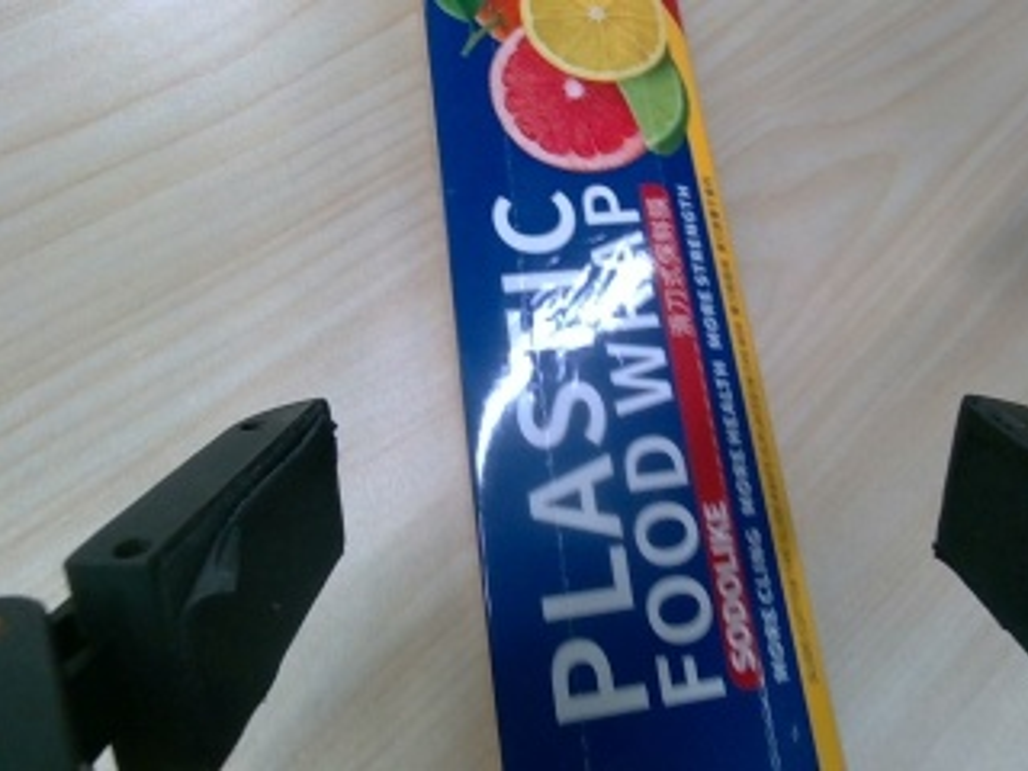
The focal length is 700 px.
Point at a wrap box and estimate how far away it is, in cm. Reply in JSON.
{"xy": [621, 483], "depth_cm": 11.2}
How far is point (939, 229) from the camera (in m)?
0.202
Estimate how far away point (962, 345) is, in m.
0.192
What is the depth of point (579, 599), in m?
0.106
